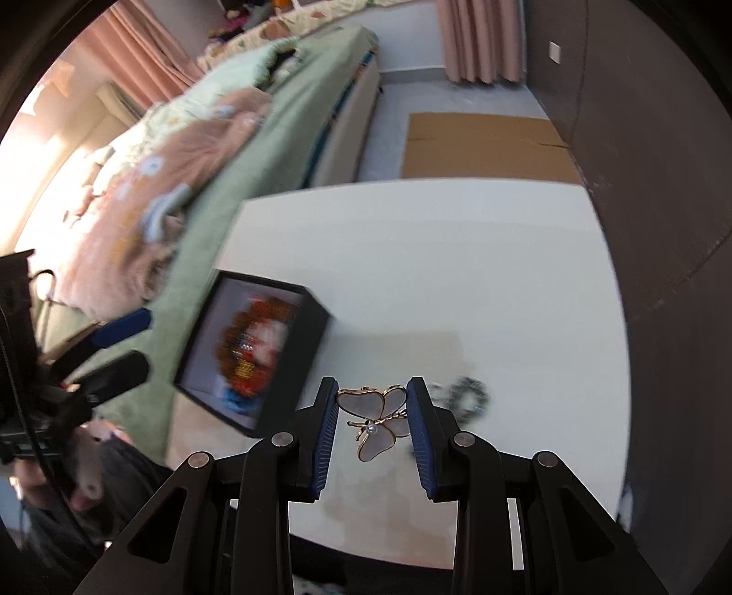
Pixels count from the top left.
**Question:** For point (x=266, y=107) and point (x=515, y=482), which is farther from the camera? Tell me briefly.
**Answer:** Probably point (x=266, y=107).

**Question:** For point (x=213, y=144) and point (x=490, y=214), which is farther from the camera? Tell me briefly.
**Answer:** Probably point (x=213, y=144).

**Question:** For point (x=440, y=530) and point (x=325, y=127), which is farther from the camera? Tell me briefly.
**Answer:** Probably point (x=325, y=127).

